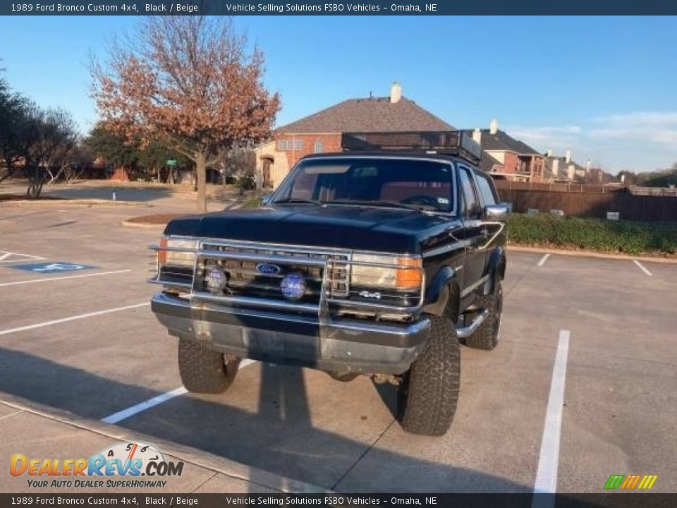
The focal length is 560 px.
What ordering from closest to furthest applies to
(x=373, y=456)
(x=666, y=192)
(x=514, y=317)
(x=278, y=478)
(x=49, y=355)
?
(x=278, y=478)
(x=373, y=456)
(x=49, y=355)
(x=514, y=317)
(x=666, y=192)

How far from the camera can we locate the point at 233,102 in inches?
752

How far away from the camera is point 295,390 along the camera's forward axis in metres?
4.84

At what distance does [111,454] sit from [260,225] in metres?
1.62

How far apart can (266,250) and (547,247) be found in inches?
665

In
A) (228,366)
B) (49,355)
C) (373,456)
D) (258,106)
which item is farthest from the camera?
(258,106)

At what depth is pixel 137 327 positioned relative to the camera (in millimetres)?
6703

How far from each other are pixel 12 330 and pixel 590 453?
234 inches

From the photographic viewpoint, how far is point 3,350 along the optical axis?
18.3 feet

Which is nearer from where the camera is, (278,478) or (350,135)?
(278,478)

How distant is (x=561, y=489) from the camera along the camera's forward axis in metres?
3.38

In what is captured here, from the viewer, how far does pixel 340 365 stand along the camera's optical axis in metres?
3.46

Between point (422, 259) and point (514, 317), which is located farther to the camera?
point (514, 317)

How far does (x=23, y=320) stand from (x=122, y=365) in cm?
227

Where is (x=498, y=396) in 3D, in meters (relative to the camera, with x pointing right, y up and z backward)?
(1.40, -1.25, -4.91)

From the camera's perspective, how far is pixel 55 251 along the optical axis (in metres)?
12.9

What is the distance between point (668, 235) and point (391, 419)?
1634cm

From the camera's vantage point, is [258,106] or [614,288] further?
[258,106]

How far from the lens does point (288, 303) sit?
11.4 ft

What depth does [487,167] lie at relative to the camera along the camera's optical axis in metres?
41.0

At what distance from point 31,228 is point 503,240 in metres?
15.5

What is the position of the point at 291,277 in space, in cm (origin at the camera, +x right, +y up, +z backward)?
(-29, -15, -348)

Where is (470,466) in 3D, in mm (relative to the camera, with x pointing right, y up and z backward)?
(850, -1367, -3596)
